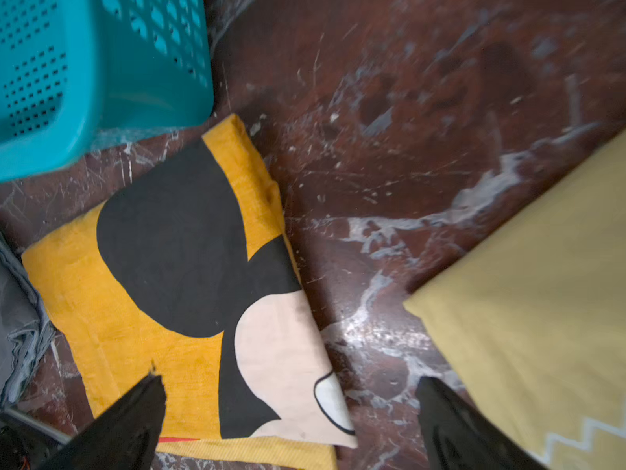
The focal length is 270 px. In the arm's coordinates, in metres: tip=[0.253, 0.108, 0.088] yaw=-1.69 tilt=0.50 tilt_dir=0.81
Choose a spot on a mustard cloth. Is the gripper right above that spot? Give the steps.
Mustard cloth: at (553, 304)
Spot straight below the gripper: (345, 298)
Error right in the image ≈ 0.096 m
Error up in the image ≈ 0.019 m, after correcting for the viewing angle (in raw pixels, the point is below the landing spot)
Image right, in the arm's axes = (cos(yaw), sin(yaw)) = (cos(-1.69), sin(-1.69)) = (-0.119, -0.993)
Image up, in the arm's axes = (-sin(yaw), cos(yaw)) = (0.993, -0.119)
Move = error right × image right + error up × image up = 0.096 × (-0.119, -0.993) + 0.019 × (0.993, -0.119) = (0.007, -0.098) m
Goal = tip + move = (0.253, 0.108) + (0.007, -0.098) = (0.260, 0.010) m
Length of the move = √(0.007² + (-0.098)²) = 0.098 m
Lined up (within 0.02 m)? 0.098 ≥ 0.02, so no
